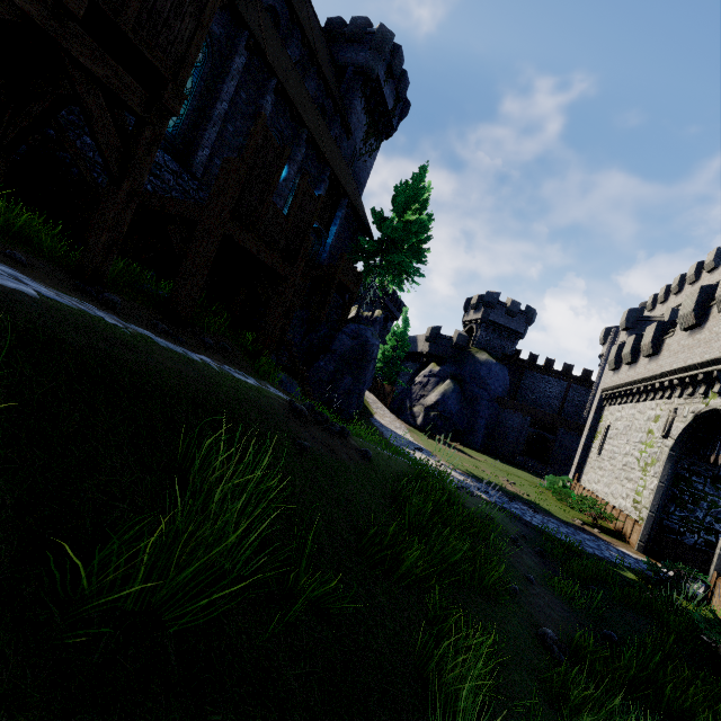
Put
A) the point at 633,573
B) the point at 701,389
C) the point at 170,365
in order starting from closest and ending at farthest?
the point at 170,365 → the point at 633,573 → the point at 701,389

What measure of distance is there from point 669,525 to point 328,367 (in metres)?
18.0

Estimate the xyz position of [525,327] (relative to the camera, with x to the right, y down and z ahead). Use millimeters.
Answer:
(19543, -3935, 42688)

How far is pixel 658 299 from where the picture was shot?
40.0 meters

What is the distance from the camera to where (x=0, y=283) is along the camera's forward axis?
7.54 feet

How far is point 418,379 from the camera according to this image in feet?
133

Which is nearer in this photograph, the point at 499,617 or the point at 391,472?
the point at 499,617

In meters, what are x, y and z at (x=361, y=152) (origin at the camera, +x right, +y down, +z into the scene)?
(0.05, -17.46, 30.28)

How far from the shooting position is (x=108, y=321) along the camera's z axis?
3062 mm

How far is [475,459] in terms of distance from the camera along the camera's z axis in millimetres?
27641

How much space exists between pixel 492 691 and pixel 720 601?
12113 mm

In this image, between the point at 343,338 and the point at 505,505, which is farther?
the point at 343,338

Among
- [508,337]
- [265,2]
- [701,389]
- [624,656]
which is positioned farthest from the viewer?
[508,337]

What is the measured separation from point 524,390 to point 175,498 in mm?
46020

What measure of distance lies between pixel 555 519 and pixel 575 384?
30.6m

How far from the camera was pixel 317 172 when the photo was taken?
825 inches

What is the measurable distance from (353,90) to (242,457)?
107ft

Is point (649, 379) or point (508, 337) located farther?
point (508, 337)

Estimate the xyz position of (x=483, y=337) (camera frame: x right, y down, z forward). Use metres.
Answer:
(14.50, -2.71, 42.38)

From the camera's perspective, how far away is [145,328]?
515 cm

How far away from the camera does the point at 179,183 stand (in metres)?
13.0

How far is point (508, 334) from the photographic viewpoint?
4262 cm

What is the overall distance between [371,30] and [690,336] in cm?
3012
